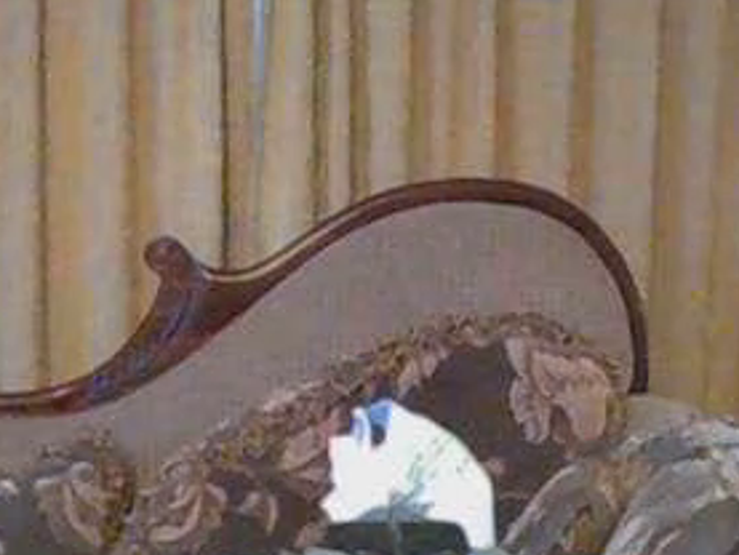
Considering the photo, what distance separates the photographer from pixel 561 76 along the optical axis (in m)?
2.324

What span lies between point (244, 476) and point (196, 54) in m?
1.066

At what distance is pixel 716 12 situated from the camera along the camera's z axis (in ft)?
7.689

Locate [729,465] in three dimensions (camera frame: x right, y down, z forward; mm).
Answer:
(442, 232, 1288)

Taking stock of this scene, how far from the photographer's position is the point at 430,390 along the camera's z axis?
58.33 inches

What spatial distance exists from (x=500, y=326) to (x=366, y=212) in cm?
36.5

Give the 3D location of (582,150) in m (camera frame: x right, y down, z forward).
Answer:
(0.474, -0.281, 2.344)

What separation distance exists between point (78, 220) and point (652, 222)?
1258 mm

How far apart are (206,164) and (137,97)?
209mm

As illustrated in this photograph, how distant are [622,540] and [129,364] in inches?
36.97

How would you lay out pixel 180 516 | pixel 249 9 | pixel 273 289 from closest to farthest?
pixel 180 516 < pixel 273 289 < pixel 249 9

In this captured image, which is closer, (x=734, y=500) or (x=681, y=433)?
(x=734, y=500)

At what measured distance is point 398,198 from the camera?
1.766 meters

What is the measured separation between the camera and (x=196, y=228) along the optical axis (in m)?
2.201

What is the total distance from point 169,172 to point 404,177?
1.660 feet

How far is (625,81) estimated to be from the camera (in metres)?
2.329

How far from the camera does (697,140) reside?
7.723 ft

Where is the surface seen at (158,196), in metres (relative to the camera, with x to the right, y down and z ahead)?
(-0.448, -0.172, 2.207)

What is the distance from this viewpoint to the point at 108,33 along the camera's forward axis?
2.194 metres

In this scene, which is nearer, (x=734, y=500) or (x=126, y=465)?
(x=734, y=500)

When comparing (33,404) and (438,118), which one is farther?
(438,118)

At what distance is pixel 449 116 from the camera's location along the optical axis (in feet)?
7.550

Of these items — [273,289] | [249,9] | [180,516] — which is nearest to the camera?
[180,516]
